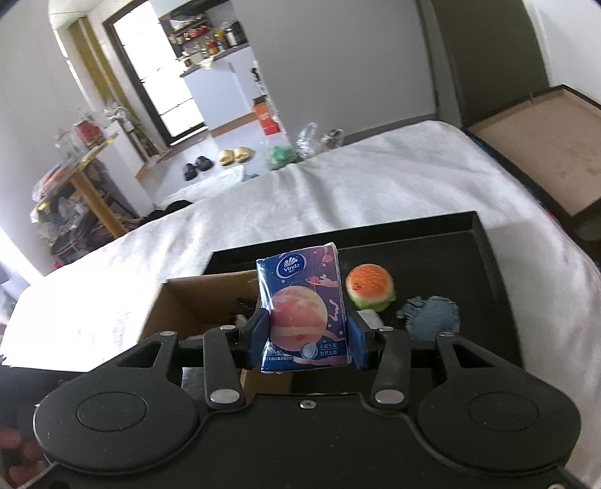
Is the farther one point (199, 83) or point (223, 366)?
point (199, 83)

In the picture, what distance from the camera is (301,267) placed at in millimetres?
139

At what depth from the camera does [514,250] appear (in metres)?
0.287

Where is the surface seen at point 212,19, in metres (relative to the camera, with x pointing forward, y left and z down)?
(1.976, 0.963, -2.276)

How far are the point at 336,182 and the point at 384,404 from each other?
19.44 inches

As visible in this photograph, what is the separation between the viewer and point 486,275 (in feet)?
0.939

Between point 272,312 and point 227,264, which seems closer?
point 272,312

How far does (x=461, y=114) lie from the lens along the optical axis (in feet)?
1.785

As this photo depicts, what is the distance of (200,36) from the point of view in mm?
2063

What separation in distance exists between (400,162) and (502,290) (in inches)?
12.80

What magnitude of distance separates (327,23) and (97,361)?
1.555 m

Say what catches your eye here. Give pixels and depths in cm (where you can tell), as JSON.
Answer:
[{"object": "brown-topped cabinet", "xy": [544, 150]}, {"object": "black tray", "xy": [450, 263], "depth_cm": 31.5}, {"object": "burger toy", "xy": [370, 285], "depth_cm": 30.1}, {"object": "blue Vinda tissue pack", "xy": [302, 308], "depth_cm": 13.0}, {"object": "cardboard box", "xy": [195, 301], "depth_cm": 32.8}]

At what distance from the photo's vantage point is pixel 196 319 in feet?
1.154

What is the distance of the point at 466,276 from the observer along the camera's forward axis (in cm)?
29.6

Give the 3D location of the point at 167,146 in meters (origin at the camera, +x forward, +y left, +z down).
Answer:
(2.921, 1.707, -1.222)

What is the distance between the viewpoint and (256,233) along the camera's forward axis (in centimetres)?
50.0

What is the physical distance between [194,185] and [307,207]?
1597 millimetres

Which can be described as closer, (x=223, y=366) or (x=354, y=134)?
(x=223, y=366)
